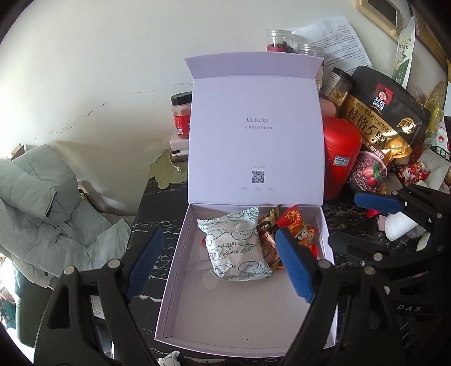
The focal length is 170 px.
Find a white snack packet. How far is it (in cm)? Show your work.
Position in the image: (232, 240)
Opposite edges: (208, 253), (260, 242)
Size in pixels = sqrt((260 - 208)**2 + (253 - 242)**2) = 53 px
Actual size ~ 7.0 cm
Distance from the camera = focal length * actual size / size in pixels = 170 * 7.0 / 53 = 22.5 cm
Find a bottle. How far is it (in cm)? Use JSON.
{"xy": [180, 100], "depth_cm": 35.3}
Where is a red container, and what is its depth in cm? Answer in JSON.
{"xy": [342, 137], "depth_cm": 22.6}
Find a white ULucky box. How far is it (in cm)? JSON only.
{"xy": [257, 139], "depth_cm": 26.0}
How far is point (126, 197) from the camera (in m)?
0.679
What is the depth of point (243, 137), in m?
0.263
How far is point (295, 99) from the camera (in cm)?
24.6
